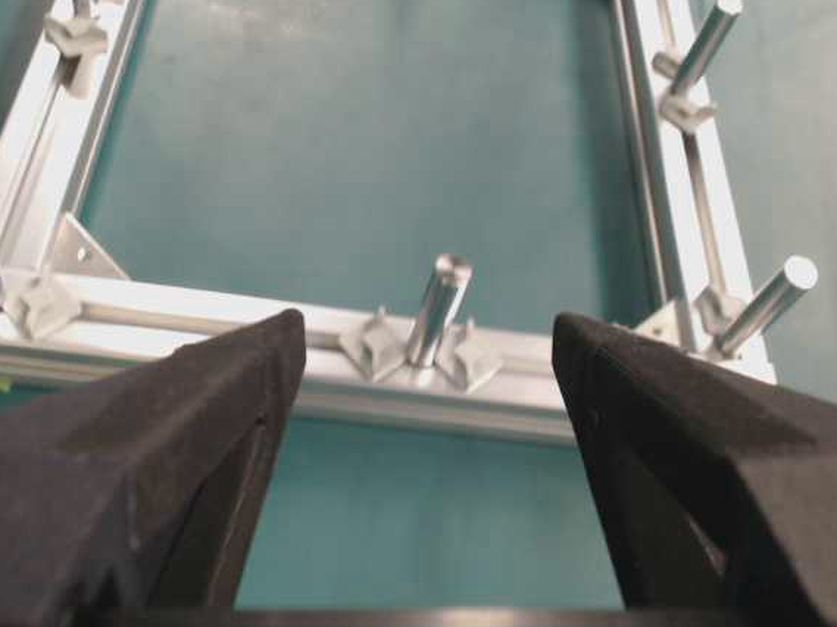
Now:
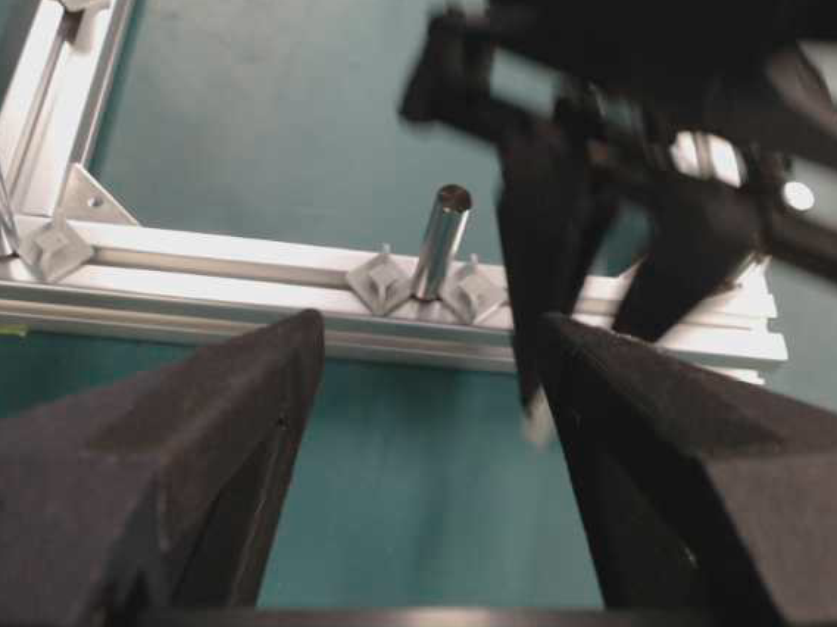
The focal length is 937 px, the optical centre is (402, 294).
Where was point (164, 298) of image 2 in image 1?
[152, 358]
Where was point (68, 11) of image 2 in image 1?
[64, 56]
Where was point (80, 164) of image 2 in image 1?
[71, 213]
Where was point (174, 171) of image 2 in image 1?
[167, 221]
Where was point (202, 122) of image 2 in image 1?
[197, 171]
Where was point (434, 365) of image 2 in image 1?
[428, 430]
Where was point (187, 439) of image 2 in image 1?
on the gripper
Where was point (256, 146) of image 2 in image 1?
[252, 197]
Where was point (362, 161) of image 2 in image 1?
[359, 214]
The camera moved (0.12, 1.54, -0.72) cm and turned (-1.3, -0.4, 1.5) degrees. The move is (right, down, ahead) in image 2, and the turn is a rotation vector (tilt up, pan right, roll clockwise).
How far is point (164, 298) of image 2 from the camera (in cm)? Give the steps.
Same point in image 1: (152, 358)
Lens distortion: small
Corrected for the turn = (152, 358) rotated by (1.3, 0.4, -1.5) degrees = (161, 343)
Parallax in y = 343 - 298 = 45 px
Pixels from centre = 343 - 294 = 49 px
Depth = (focal length * move down - pixels from centre * move ahead) / parallax = (937 * 1.54 - 49 * (-0.72)) / 45 = (1442.98 - (-35.28)) / 45 = 1478.26 / 45 = 32.9 cm
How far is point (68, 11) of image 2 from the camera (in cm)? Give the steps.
Same point in image 1: (64, 56)
Lens distortion: small
Corrected for the turn = (64, 56) rotated by (1.3, 0.4, -1.5) degrees = (63, 43)
Parallax in y = 43 - 11 = 32 px
Pixels from centre = 43 - 294 = -251 px
Depth = (focal length * move down - pixels from centre * move ahead) / parallax = (937 * 1.54 - (-251) * (-0.72)) / 32 = (1442.98 - 180.72) / 32 = 1262.26 / 32 = 39.4 cm
